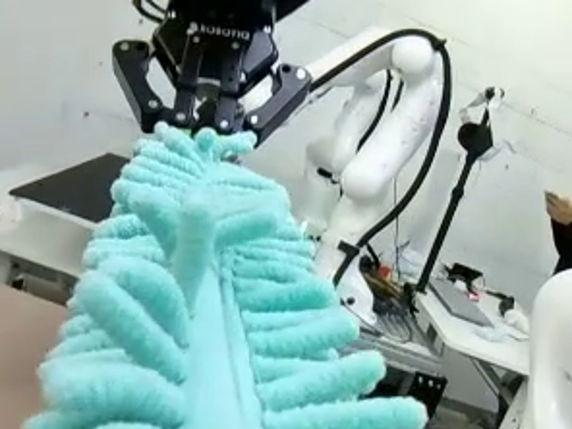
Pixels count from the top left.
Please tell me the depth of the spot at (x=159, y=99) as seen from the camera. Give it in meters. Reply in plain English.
It's 0.43 meters away.
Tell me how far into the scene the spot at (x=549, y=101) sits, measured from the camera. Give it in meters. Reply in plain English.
Around 3.26 meters.
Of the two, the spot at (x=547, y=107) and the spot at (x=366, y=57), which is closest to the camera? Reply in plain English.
The closer one is the spot at (x=366, y=57).
